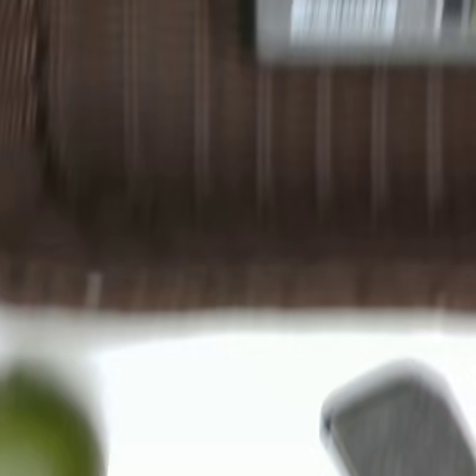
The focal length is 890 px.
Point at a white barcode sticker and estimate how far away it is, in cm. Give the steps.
Pixel: (349, 11)
Endpoints: (291, 11), (398, 11)
Size in pixels = 398 − 291 = 107 px
Real size ≈ 3.6 cm
Distance from the camera = focal length × real size ÷ size in pixels = 890 × 3.6 ÷ 107 = 29.9 cm
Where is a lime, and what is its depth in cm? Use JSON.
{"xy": [17, 457], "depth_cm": 29.1}
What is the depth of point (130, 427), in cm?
34.6
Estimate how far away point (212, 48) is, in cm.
31.9
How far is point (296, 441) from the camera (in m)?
0.359
